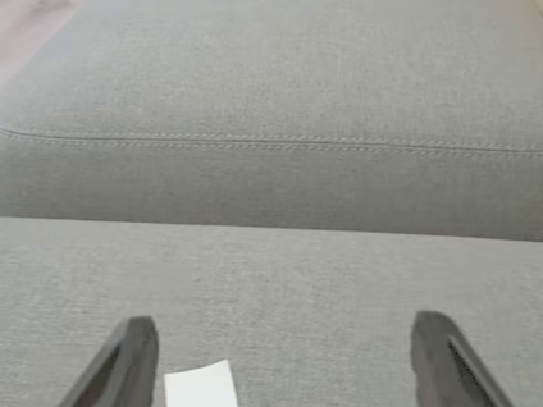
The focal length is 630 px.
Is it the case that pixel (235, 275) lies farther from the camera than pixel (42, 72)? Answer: nope
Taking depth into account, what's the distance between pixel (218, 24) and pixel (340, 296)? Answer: approx. 0.414 metres
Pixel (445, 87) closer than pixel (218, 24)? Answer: yep
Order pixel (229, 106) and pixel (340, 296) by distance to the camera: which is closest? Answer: pixel (340, 296)
